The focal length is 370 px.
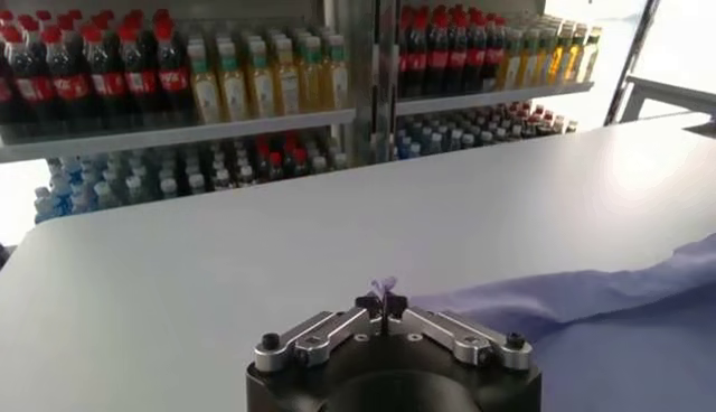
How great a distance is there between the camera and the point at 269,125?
1015mm

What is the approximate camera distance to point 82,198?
989 mm

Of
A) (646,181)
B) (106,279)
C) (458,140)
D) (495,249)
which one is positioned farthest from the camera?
(458,140)

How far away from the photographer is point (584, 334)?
0.334 meters

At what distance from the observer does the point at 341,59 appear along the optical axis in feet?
3.374

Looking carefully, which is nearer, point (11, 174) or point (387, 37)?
point (387, 37)

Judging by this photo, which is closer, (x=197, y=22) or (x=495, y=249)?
(x=495, y=249)

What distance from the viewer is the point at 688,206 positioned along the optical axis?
53.1 centimetres

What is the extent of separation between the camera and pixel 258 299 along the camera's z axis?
0.364m

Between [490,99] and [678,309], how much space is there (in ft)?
3.361

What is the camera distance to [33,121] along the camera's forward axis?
33.24 inches

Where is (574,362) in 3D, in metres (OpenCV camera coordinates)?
(0.183, 0.127, 0.310)

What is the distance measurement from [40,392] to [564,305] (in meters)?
0.450

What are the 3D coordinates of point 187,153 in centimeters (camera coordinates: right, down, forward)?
(-54.1, -18.4, 116.4)

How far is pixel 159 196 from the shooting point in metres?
1.037

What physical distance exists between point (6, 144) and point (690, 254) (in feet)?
4.182

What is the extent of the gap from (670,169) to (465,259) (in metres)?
0.485

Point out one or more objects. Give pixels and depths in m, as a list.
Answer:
- T-shirt (604, 303): 0.360 m
